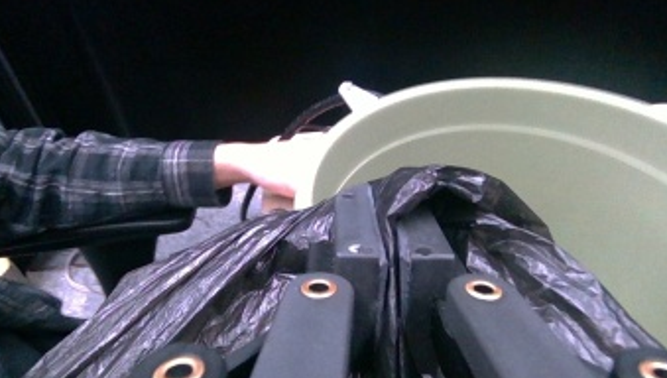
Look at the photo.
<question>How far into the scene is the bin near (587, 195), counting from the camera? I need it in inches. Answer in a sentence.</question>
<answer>From where the picture was taken, the bin near (587, 195) is about 10.7 inches away.</answer>
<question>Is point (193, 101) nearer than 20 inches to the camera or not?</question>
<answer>No</answer>
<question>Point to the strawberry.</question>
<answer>I can't see the strawberry here.</answer>
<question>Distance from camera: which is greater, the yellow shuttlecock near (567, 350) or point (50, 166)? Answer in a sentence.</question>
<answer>I can't answer that: there isn't a yellow shuttlecock in the photo.</answer>
